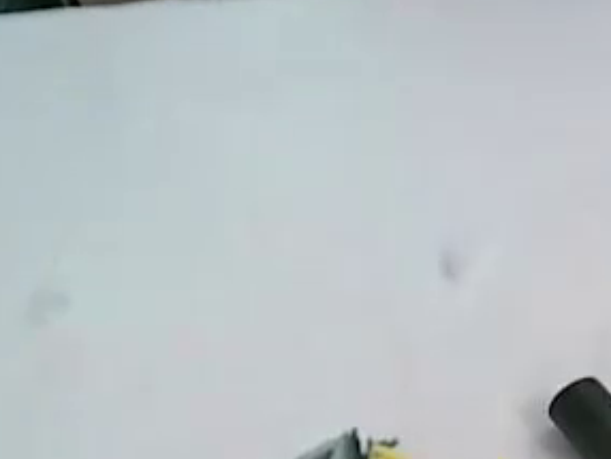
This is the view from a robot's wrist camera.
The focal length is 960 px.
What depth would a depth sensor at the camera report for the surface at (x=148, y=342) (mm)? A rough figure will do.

Roughly 334 millimetres.

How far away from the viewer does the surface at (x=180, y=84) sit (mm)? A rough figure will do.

Roughly 461 millimetres.

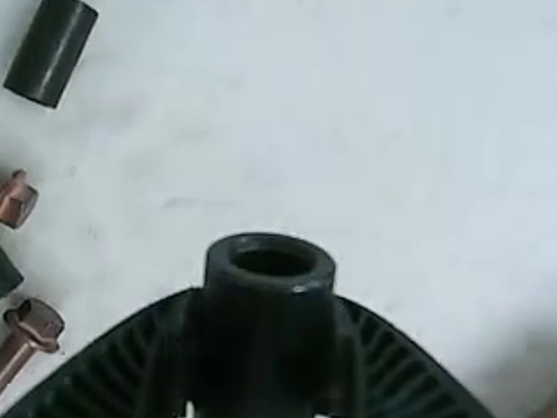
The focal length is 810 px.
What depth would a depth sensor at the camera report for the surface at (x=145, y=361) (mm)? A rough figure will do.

Roughly 111 millimetres.

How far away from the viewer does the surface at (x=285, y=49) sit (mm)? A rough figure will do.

Roughly 274 millimetres.

